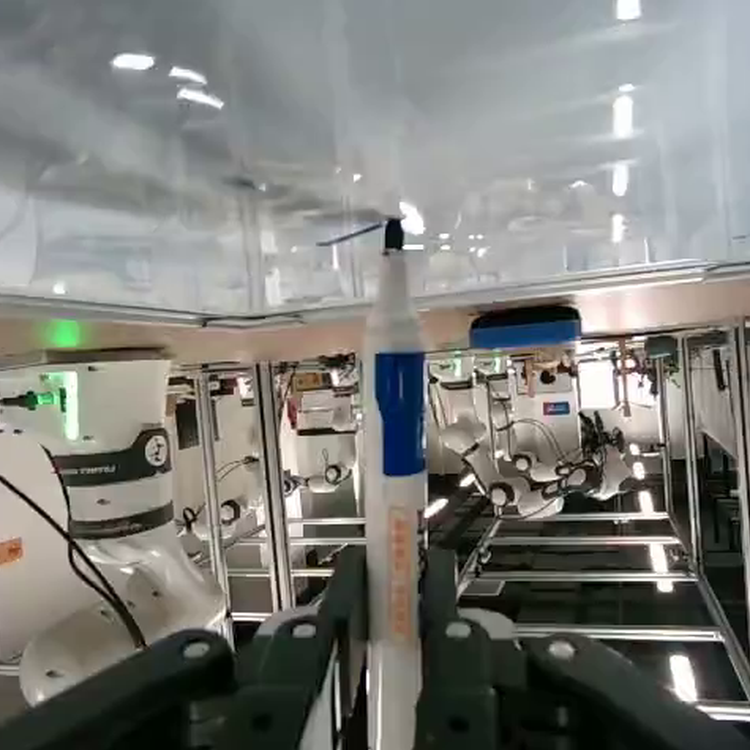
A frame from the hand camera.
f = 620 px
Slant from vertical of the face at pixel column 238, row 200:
90°
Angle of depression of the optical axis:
0°
